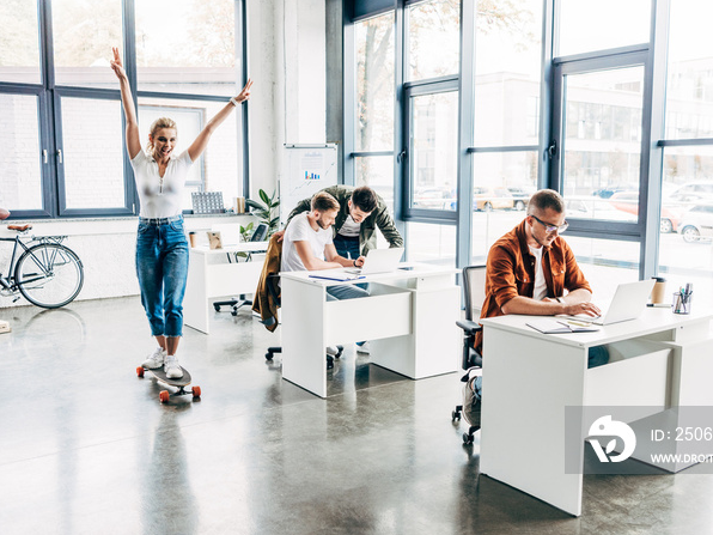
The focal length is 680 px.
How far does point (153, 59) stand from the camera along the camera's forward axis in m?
8.27

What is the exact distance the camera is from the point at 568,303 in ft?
10.9

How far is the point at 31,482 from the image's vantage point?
3.17 m

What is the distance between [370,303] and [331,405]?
0.73 metres

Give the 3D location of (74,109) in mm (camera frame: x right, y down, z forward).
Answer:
(-3203, -1797, 7805)

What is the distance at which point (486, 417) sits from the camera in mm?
3136

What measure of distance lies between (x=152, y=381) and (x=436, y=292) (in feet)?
6.85

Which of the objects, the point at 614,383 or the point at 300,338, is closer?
the point at 614,383

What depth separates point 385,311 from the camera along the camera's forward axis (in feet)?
15.2

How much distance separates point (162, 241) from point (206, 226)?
174 inches

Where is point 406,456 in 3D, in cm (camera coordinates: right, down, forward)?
(25, 96, 345)

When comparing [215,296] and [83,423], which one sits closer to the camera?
[83,423]

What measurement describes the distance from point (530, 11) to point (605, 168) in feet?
5.61

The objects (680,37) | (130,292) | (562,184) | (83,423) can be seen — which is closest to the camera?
(83,423)

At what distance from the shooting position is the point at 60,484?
3152 mm

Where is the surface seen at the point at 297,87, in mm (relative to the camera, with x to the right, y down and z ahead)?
(-739, -2245, 8499)

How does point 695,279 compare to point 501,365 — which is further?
point 695,279

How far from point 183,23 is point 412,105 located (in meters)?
3.15

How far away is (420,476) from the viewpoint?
3208 mm

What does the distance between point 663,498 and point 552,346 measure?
91 cm

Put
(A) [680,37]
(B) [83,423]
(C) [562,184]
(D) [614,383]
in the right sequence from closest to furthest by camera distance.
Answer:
1. (D) [614,383]
2. (B) [83,423]
3. (A) [680,37]
4. (C) [562,184]

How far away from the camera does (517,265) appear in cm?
326

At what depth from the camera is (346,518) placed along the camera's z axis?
9.22ft
